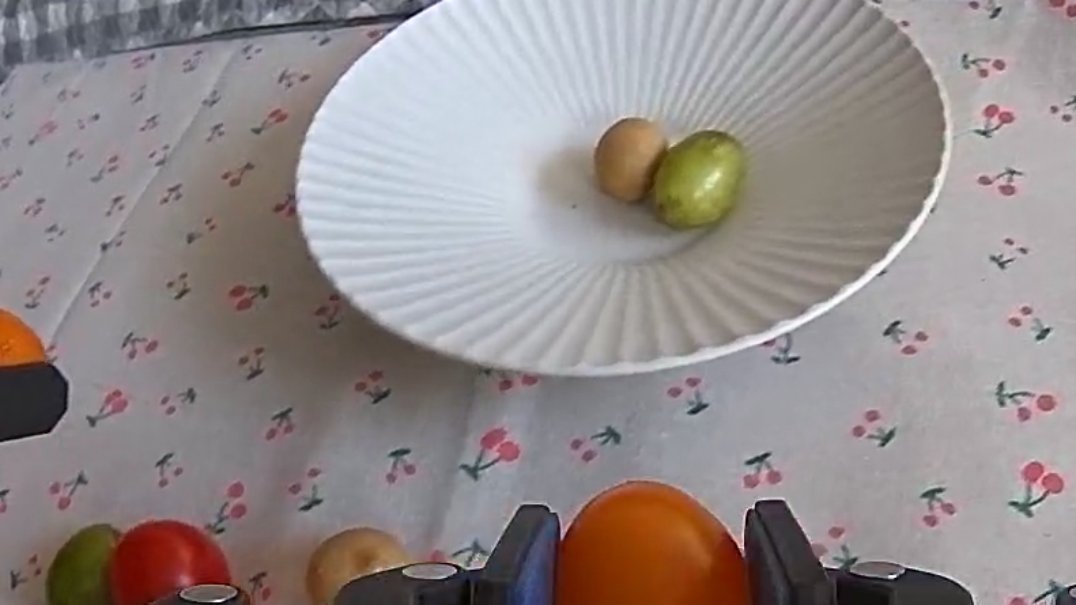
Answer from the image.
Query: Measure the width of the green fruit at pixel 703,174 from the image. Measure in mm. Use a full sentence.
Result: The green fruit at pixel 703,174 has a width of 28 millimetres.
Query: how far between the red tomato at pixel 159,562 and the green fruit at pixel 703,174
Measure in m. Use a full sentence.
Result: The direct distance between the red tomato at pixel 159,562 and the green fruit at pixel 703,174 works out to 0.205 metres.
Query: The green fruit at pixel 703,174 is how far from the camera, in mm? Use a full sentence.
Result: Looking through the camera, the green fruit at pixel 703,174 is about 329 millimetres away.
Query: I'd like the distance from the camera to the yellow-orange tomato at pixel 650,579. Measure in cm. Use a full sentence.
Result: The distance from the camera to the yellow-orange tomato at pixel 650,579 is 13.0 centimetres.
